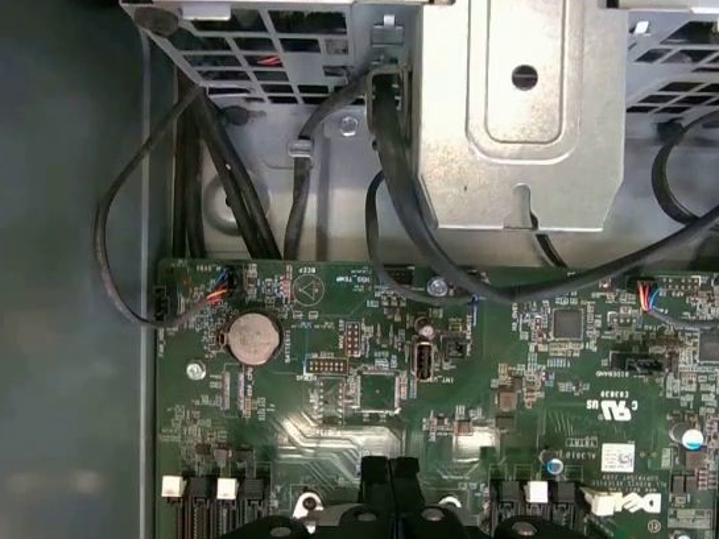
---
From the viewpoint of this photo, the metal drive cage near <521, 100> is 4.8 inches away.
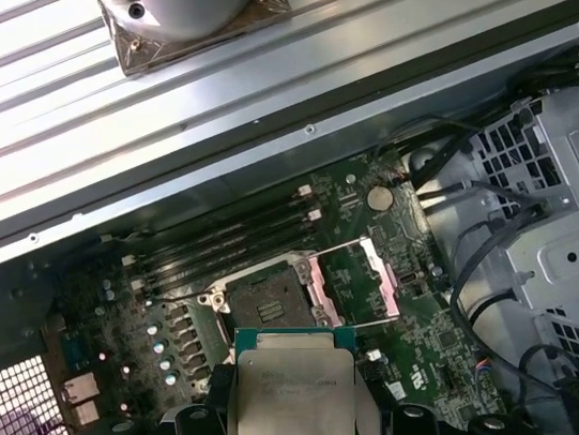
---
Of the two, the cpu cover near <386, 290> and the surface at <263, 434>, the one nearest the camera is the surface at <263, 434>.
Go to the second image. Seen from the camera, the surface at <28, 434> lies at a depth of 10.0 inches.
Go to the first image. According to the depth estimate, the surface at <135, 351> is 7.7 inches from the camera.
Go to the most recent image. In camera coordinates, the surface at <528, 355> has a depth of 12.9 inches.
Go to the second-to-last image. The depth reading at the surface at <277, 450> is 8.1 inches.
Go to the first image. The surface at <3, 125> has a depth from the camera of 4.7 inches.
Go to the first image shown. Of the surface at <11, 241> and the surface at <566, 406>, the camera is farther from the surface at <566, 406>.
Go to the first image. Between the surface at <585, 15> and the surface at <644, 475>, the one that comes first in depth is the surface at <585, 15>.
